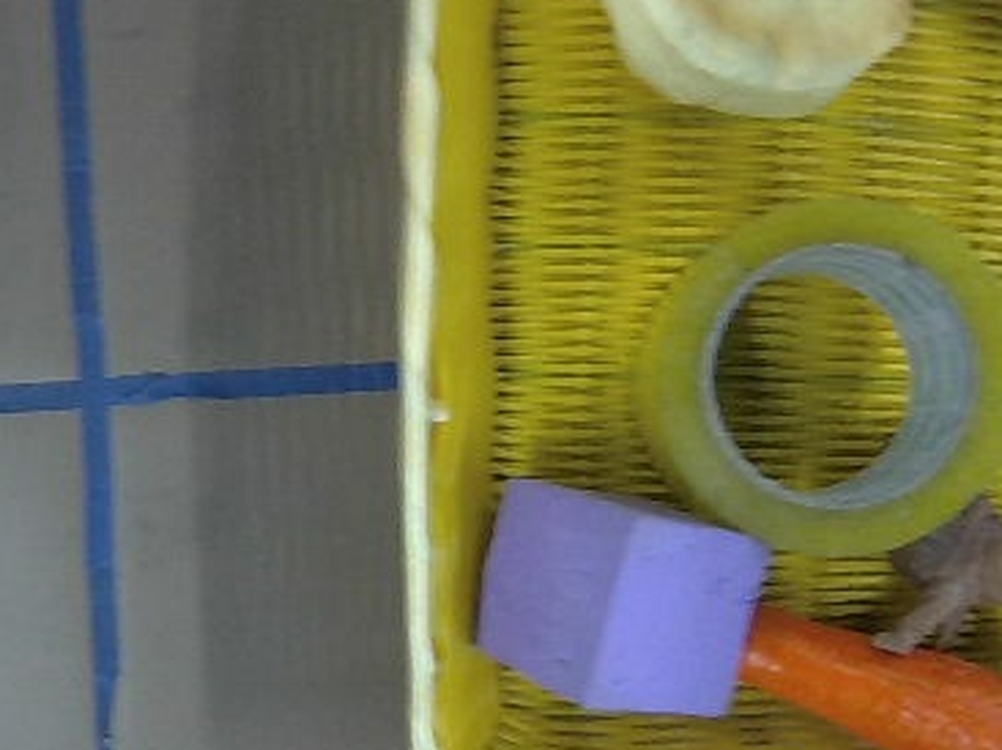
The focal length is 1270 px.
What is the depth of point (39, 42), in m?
0.419
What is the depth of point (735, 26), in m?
0.391
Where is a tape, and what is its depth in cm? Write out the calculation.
Pixel: (899, 255)
Edge pixels: (694, 504), (976, 257)
Size in the image = √((976 - 694)² + (504 - 257)²) = 375 px
Real size ≈ 11.3 cm
Distance = focal length × real size / size in the image = 1270 × 11.3 / 375 = 38.3 cm
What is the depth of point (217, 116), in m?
0.427
